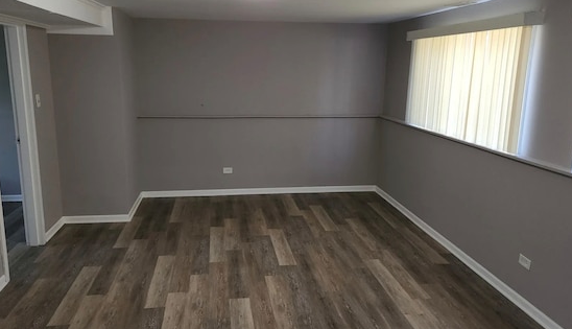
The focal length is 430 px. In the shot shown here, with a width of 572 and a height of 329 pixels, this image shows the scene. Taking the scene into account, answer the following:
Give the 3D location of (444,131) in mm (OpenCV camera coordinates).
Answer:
(1618, -342, 4521)

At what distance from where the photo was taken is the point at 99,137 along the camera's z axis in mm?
4653

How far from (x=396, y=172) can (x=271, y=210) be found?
1680mm

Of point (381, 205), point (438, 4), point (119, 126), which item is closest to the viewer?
point (438, 4)

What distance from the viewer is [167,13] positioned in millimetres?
4688

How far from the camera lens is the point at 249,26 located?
5.58m

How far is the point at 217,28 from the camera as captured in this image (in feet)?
18.0

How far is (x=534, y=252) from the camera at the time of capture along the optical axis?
323 centimetres

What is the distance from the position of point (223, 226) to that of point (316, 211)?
4.03ft

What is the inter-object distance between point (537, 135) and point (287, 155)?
3.32 m

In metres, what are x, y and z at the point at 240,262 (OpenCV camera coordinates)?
(-0.42, 0.90, 3.97)

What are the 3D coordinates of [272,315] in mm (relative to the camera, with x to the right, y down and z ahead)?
(-97, 1101, 3146)

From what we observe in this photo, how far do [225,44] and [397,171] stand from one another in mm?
2747

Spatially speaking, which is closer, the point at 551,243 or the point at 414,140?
the point at 551,243

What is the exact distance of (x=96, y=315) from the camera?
3.07 metres

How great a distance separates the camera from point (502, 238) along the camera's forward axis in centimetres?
358

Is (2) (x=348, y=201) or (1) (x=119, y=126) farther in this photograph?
(2) (x=348, y=201)

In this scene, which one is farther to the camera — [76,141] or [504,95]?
[76,141]

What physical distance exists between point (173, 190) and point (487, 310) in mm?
4025

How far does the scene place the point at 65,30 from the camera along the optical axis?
4298 millimetres

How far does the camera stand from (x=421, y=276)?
12.5ft

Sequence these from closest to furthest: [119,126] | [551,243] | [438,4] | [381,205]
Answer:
1. [551,243]
2. [438,4]
3. [119,126]
4. [381,205]

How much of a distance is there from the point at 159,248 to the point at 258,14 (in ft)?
8.91
